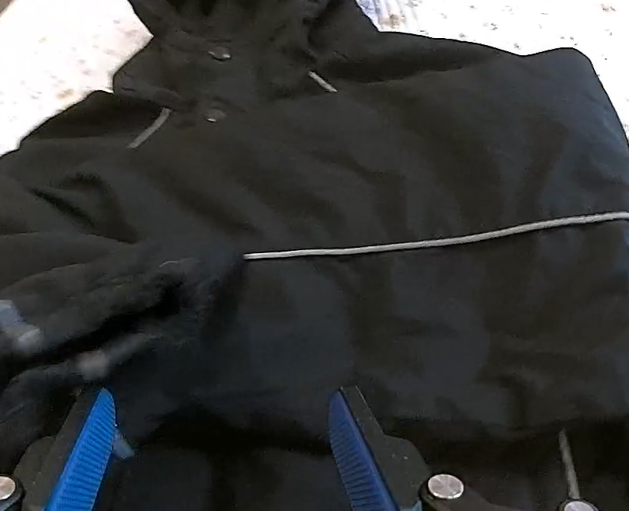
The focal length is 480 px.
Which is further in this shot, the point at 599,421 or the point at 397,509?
the point at 599,421

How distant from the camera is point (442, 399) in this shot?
201 millimetres

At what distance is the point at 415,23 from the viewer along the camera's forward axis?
0.388 m

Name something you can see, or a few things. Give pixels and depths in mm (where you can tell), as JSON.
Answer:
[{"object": "jacket", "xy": [418, 192], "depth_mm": 260}, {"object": "cuff", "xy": [116, 307]}]

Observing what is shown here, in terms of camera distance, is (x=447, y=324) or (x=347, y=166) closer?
(x=447, y=324)

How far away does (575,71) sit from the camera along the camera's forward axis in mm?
290

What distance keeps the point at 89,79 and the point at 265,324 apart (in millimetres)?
396

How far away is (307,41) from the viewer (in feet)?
1.177

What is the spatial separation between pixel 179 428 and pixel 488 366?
150 mm

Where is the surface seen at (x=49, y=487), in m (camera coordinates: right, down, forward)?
(-0.045, 0.041, 0.067)

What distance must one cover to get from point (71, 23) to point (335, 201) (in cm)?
59.0

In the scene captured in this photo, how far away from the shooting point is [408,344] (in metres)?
0.219

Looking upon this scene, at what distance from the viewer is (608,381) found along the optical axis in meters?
0.177

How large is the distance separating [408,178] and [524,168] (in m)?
0.069

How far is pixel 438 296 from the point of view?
0.227 meters

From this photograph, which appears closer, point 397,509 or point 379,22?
point 397,509

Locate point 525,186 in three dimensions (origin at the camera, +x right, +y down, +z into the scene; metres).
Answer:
(0.118, -0.038, 0.246)

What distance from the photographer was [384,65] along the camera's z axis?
32.4cm
